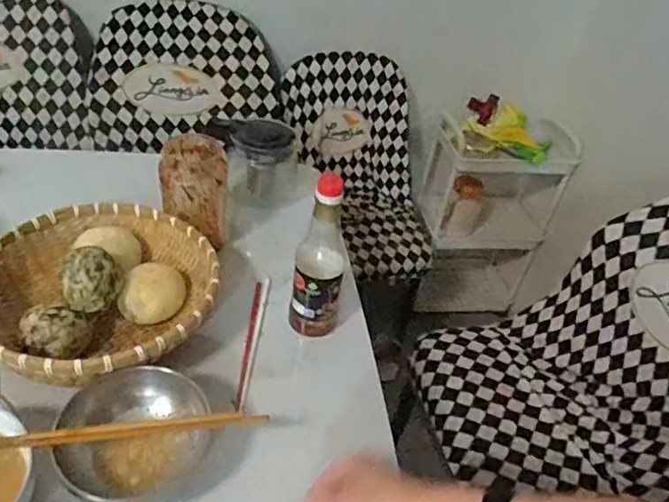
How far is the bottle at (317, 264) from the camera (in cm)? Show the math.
Edge pixels: (331, 171), (313, 337)
Actual size ≈ 21.1 cm
Size in the image = √((331 − 313)² + (337 − 171)²) = 167 px
Focal length ≈ 560 px
Distance from the camera = focal length × actual size / size in the image = 560 × 21.1 / 167 = 70.8 cm
